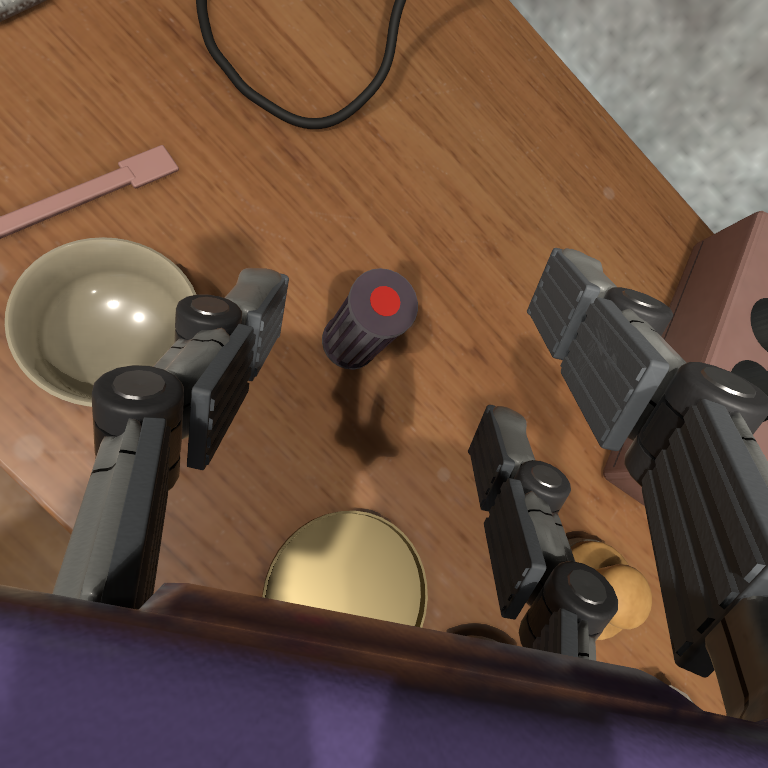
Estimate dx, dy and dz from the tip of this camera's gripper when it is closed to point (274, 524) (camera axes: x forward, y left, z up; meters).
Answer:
(0.118, 0.058, -0.077)

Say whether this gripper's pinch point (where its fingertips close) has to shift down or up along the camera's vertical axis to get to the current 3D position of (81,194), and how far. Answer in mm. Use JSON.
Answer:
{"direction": "up", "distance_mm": 89}

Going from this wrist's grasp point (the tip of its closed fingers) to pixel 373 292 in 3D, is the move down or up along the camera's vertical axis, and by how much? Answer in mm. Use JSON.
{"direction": "up", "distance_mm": 34}

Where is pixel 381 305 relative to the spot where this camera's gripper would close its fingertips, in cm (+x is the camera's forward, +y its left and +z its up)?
(8.6, 0.4, 2.8)

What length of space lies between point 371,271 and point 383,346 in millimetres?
44

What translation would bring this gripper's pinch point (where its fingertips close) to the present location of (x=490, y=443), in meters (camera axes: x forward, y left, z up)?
(0.015, -0.029, -0.024)

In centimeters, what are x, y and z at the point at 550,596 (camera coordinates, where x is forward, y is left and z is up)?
(11.6, -3.6, -4.6)

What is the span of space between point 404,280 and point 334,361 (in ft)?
0.226

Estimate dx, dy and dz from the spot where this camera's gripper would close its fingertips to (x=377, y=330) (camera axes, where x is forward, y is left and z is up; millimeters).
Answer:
(84, 6, 17)

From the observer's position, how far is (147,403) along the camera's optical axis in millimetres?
90

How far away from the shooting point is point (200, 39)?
0.306m

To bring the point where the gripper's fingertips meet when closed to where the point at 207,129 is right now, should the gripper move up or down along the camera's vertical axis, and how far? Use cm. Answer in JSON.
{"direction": "up", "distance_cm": 13.7}

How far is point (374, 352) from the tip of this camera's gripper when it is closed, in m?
0.118

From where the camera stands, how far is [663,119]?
0.383m

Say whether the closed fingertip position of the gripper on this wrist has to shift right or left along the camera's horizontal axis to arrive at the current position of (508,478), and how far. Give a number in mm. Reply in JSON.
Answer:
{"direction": "right", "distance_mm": 30}

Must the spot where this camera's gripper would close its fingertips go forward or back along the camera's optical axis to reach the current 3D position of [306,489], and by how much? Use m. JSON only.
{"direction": "forward", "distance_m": 0.126}

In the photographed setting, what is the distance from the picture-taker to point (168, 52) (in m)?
0.299

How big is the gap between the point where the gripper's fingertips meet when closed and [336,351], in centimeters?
13.7

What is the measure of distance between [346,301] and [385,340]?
1.00 inches

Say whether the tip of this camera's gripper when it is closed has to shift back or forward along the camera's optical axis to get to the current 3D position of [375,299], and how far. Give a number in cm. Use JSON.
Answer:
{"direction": "forward", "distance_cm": 8.6}
